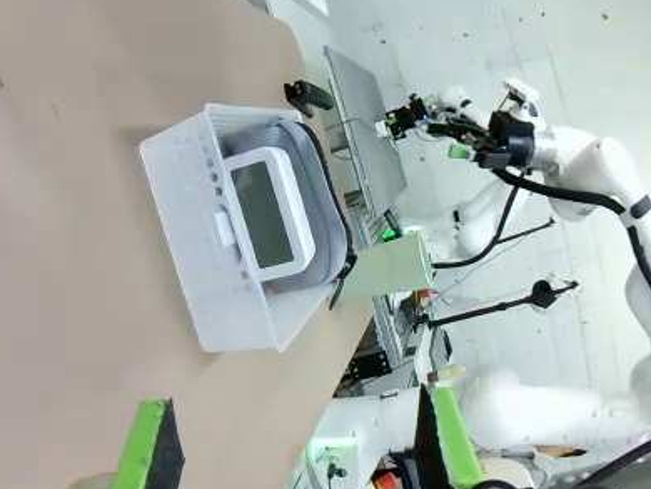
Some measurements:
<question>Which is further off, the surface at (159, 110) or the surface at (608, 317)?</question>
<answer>The surface at (608, 317)</answer>
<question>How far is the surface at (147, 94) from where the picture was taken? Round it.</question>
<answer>0.53 m</answer>
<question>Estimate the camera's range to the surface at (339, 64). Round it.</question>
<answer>2.07 m</answer>
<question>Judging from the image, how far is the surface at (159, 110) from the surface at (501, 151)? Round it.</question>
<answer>0.62 m</answer>
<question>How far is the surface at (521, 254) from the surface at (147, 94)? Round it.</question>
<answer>2.81 m</answer>
